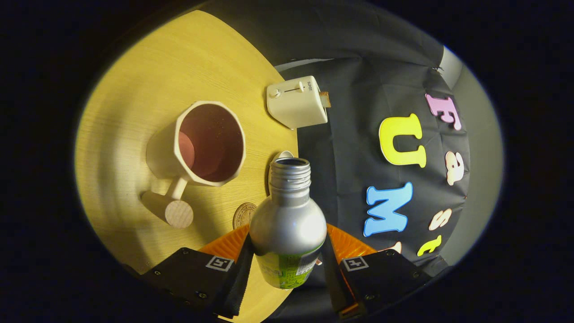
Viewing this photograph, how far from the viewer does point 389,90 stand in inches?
23.32

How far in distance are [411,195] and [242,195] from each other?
2.634ft

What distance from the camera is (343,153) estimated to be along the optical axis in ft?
2.228

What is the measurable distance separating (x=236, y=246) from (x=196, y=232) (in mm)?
108

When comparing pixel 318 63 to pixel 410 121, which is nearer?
pixel 410 121

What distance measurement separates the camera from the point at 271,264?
9.8cm

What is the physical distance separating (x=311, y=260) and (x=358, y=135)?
0.697 m

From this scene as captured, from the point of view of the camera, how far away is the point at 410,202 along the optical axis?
1.880ft

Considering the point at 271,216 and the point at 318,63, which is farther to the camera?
the point at 318,63

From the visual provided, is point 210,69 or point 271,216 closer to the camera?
point 271,216

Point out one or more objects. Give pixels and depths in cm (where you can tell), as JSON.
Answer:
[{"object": "cream mug", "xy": [202, 146]}, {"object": "round wooden coaster", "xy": [243, 216], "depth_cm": 24.6}, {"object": "cream toaster", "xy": [295, 101], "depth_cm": 35.5}, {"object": "wooden table", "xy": [134, 112]}, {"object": "silver aluminium bottle", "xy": [288, 222], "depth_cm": 9.2}, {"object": "black cloth wall", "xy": [358, 148], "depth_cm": 65.8}]

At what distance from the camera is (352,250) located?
84mm

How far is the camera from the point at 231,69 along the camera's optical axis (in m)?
0.255

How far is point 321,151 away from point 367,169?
0.248m

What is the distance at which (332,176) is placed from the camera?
0.694 meters

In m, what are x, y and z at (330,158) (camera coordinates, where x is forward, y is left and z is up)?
(0.697, -0.194, 0.052)

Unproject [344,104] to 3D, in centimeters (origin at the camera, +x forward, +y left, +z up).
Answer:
(67.3, -28.5, 37.9)

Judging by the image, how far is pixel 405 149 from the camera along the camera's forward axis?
0.588 m
